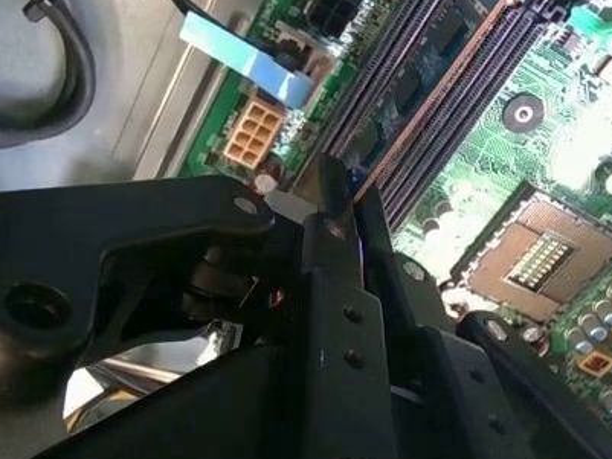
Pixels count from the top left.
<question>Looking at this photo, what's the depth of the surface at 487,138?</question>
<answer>Depth: 0.177 metres.</answer>
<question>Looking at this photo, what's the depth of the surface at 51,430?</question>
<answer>Depth: 0.068 metres.</answer>
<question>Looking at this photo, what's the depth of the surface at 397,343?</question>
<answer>Depth: 0.104 metres.</answer>
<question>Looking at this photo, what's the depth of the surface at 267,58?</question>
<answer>Depth: 0.146 metres.</answer>
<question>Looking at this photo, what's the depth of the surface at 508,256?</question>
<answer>Depth: 0.197 metres.</answer>
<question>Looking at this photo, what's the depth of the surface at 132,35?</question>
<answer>Depth: 0.176 metres.</answer>
